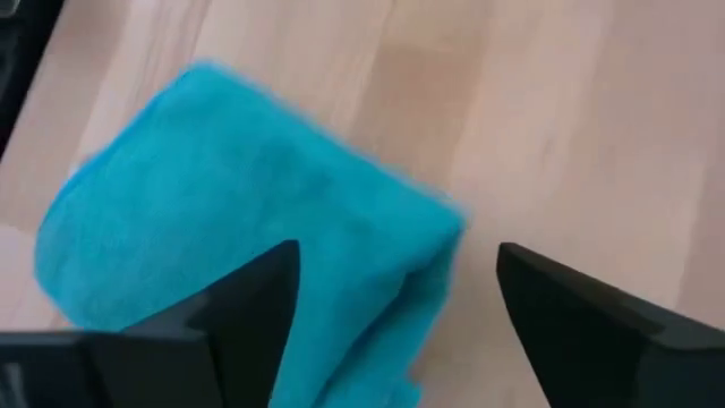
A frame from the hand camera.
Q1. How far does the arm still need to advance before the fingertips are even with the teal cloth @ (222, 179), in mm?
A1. 45mm

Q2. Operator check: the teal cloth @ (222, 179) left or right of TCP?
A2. left

